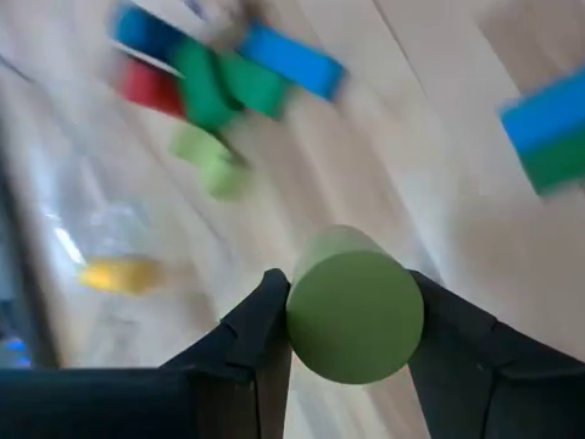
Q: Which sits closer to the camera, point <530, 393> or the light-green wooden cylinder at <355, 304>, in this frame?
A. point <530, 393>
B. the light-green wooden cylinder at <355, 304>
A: A. point <530, 393>
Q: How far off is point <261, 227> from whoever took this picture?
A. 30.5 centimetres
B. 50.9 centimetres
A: A. 30.5 centimetres
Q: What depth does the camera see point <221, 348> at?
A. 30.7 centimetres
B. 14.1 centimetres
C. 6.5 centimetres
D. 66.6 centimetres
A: C. 6.5 centimetres
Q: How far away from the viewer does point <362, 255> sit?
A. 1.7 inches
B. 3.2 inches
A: B. 3.2 inches
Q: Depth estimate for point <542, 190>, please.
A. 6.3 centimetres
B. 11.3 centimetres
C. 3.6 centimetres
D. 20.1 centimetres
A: D. 20.1 centimetres
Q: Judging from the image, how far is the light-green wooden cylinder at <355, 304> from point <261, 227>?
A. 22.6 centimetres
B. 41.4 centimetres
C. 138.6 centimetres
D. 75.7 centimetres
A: A. 22.6 centimetres
